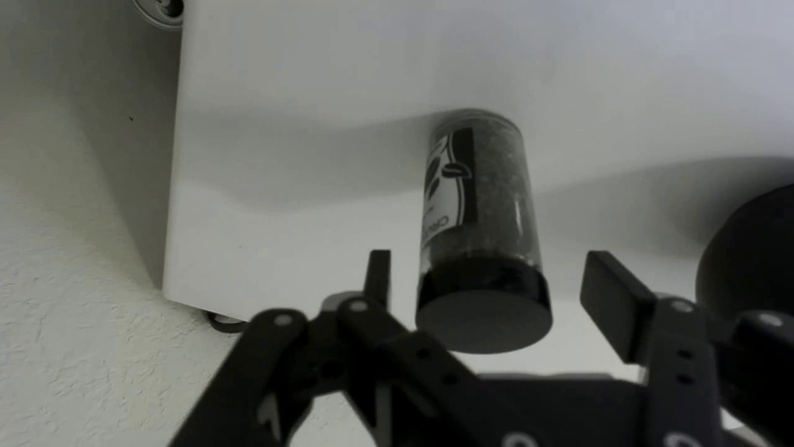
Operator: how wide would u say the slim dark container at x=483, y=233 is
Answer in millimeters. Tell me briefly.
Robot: I'd estimate 41 millimeters.
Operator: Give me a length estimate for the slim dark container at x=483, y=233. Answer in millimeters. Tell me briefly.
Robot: Maybe 97 millimeters.
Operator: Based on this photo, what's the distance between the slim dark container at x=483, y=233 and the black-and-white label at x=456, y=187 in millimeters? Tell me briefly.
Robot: 24 millimeters
